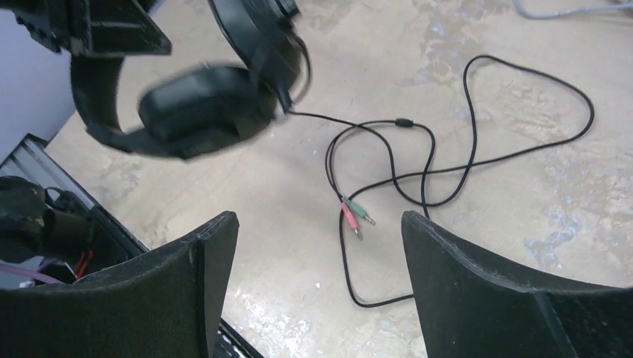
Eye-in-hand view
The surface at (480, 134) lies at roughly 37 cm from the camera.
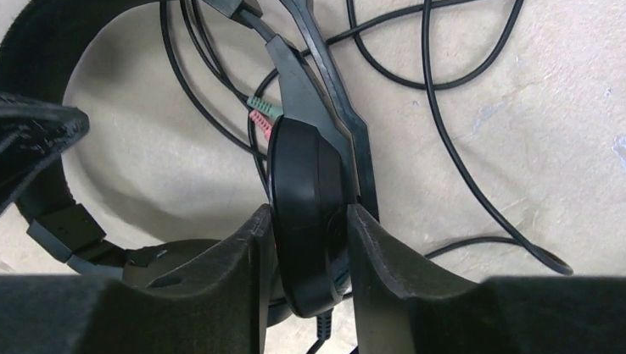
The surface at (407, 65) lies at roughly 18 cm from the camera.
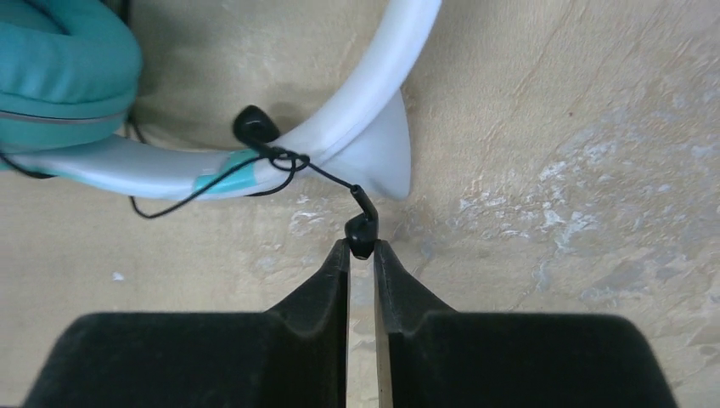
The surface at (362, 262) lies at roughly 18 cm from the camera.
